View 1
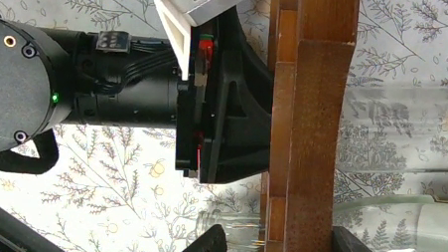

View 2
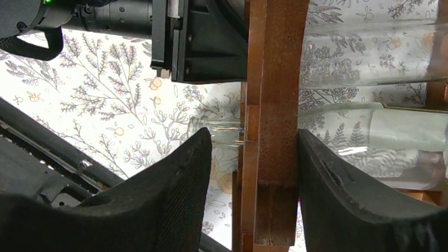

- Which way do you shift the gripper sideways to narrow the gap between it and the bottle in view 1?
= right
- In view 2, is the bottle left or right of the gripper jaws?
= right
